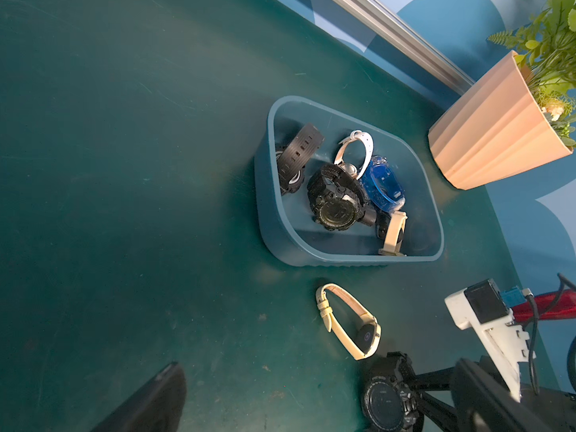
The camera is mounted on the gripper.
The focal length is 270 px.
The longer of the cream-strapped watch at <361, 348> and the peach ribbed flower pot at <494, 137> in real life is the peach ribbed flower pot.
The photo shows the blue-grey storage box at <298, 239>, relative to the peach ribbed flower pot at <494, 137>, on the left.
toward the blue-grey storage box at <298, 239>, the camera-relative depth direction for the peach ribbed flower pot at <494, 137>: closer
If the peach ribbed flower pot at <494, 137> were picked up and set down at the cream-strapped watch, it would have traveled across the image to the left.
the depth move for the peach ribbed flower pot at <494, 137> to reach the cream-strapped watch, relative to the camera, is closer
